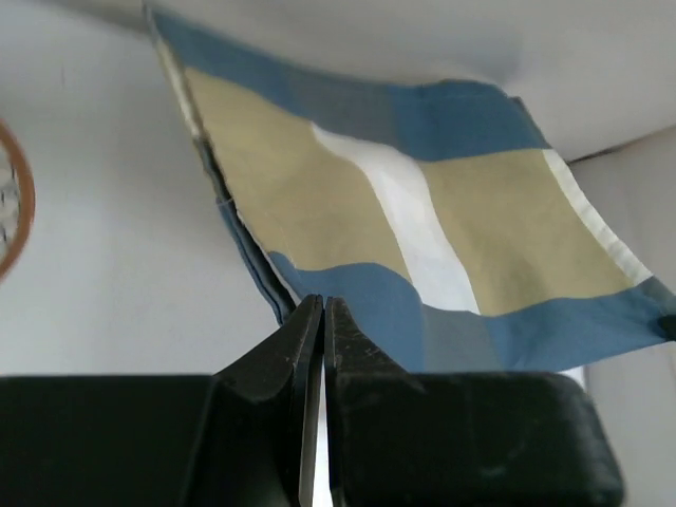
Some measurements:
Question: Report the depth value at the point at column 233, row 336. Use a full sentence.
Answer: Along the camera's viewing axis, the point at column 233, row 336 is 40.6 cm out.

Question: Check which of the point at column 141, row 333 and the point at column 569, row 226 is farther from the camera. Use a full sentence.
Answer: Out of the point at column 141, row 333 and the point at column 569, row 226, the one further from the camera is the point at column 569, row 226.

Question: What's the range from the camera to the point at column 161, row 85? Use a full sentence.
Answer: In camera coordinates, the point at column 161, row 85 has a depth of 40.9 cm.

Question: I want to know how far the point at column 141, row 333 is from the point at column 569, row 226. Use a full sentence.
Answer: From the point at column 141, row 333 to the point at column 569, row 226 it is 44.3 cm.

